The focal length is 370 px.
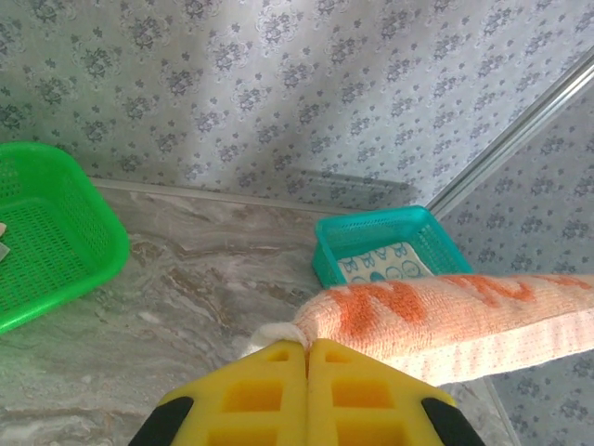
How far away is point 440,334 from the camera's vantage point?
0.11 meters

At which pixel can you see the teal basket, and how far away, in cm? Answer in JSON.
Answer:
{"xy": [369, 219], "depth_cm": 77.9}

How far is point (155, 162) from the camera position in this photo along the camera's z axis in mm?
694

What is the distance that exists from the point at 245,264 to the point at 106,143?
32.8 cm

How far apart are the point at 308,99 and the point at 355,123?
4.61 inches

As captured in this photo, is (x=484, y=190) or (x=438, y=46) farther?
(x=484, y=190)

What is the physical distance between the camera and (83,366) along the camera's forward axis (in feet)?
1.61

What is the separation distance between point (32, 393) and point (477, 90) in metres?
0.88

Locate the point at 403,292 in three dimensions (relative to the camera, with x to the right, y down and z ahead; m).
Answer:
(0.033, 0.023, 0.119)

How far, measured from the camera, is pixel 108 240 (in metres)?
0.53

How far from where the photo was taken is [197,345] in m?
0.57

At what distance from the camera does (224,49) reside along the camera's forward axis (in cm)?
54.7

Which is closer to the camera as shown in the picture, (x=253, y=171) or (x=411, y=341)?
(x=411, y=341)

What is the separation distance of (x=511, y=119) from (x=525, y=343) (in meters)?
0.83

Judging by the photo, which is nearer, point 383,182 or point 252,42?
point 252,42

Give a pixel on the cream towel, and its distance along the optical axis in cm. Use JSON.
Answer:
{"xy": [376, 265], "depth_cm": 80.9}

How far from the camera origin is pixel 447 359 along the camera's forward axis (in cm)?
11.2

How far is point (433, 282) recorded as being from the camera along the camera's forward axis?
0.13 metres

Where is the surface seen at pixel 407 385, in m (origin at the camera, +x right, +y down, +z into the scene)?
(0.020, 0.030, 0.067)
